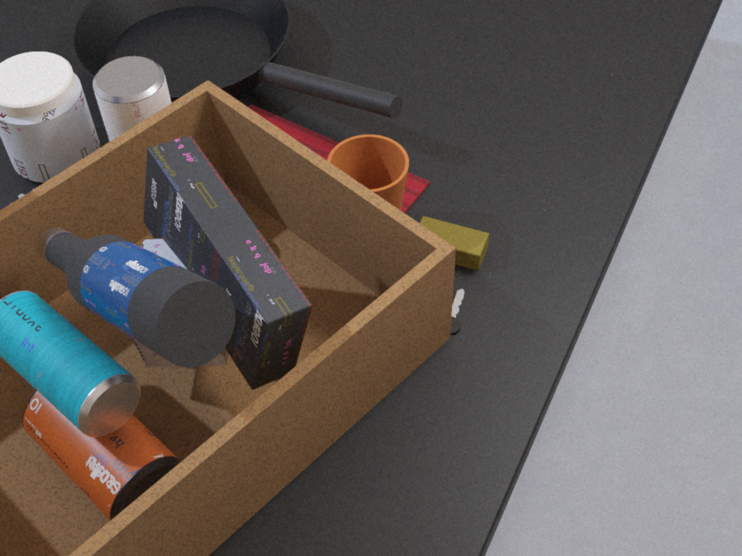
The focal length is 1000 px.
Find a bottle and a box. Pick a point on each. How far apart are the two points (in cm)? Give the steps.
Bottle: pixel (144, 295), depth ≈ 66.2 cm
Box: pixel (226, 258), depth ≈ 72.3 cm
Difference in the image plane ≈ 5.3 cm
Depth difference = 72.3 − 66.2 = 6.1 cm
Total distance = √(difference in the image plane² + depth difference²) = √(5.3² + 6.1²) = 8.1 cm
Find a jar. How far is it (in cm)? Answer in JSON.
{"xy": [43, 115], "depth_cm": 94.5}
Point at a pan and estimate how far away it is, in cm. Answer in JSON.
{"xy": [209, 48], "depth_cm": 113.5}
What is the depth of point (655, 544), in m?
1.404
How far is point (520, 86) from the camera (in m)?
1.086
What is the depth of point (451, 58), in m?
1.120
